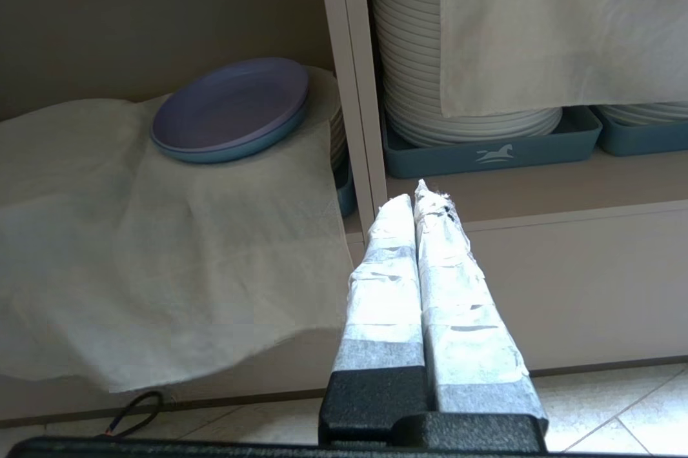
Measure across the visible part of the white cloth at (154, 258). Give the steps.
Physical size: about 37.4 cm
Edge pixels: (134, 103), (171, 382)
Size in the image = sqrt((171 - 134)^2 + (382 - 103)^2) = 281 px
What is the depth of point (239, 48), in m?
0.63
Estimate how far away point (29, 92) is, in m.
0.66
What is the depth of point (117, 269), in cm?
46.1
